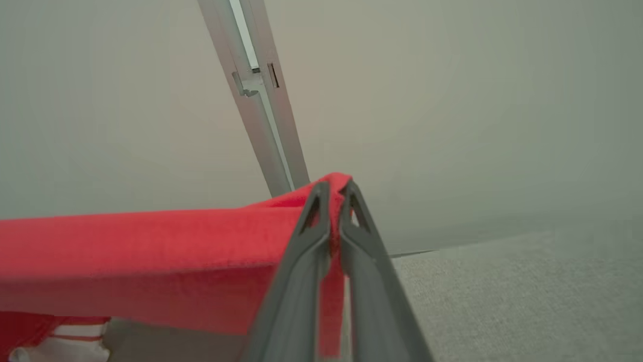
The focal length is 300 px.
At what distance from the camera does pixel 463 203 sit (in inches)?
22.16

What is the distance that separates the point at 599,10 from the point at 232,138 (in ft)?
1.85

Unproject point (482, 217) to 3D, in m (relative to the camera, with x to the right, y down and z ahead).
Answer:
(0.317, 0.071, 0.583)

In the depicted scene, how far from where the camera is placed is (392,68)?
0.42m

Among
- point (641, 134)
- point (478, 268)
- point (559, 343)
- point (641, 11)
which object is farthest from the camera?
point (641, 134)

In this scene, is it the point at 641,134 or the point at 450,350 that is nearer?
the point at 450,350

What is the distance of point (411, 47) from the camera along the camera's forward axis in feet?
1.35

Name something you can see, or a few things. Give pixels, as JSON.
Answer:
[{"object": "garment", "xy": [120, 250]}]

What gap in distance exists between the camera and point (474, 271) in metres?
0.27

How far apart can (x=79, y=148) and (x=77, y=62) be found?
0.455 ft

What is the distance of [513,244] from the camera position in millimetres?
284

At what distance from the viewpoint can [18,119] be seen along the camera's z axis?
428mm

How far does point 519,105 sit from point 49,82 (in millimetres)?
702

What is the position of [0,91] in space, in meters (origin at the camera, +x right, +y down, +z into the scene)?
(-0.463, -0.128, 0.404)

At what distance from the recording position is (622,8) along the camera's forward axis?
0.38 metres

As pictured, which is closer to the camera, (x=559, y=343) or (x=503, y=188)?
(x=559, y=343)

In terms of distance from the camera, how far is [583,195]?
554mm

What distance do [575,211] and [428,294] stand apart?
52.3 cm
